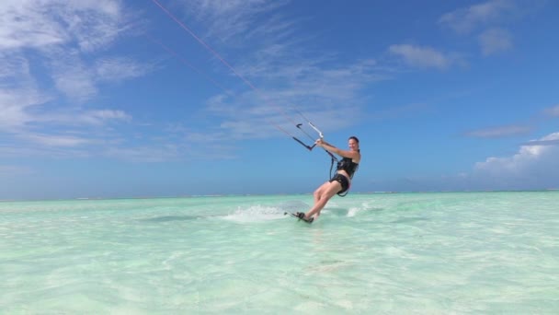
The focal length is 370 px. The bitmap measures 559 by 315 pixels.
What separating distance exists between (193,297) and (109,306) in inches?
28.6

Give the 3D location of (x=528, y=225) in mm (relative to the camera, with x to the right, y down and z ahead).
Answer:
(5595, 1520, 8219)

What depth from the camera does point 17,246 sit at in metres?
6.76

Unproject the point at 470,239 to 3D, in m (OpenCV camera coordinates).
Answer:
(3.35, 1.44, 6.41)

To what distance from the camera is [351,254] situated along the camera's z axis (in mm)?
5254

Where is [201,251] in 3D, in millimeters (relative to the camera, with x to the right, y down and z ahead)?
(-1237, 1500, 5816)

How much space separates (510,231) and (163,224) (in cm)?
868

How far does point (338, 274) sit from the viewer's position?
13.6 feet

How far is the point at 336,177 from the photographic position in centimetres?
984

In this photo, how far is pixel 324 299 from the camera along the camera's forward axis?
3.30 meters

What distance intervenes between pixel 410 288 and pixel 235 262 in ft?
7.63

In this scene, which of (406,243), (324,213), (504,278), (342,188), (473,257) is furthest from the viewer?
(324,213)

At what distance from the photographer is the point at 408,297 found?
3.37 meters

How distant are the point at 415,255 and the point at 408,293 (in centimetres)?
182

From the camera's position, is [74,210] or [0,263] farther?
[74,210]

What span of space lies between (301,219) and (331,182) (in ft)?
4.23

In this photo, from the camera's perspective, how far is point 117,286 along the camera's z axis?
3.84 m

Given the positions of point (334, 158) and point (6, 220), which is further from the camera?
point (6, 220)

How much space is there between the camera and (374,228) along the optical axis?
321 inches

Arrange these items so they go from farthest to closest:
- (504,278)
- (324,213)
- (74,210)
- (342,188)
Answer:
(74,210) → (324,213) → (342,188) → (504,278)

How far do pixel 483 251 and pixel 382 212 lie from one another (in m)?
7.91

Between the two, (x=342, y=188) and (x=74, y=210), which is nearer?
(x=342, y=188)

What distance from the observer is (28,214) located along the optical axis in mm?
18328
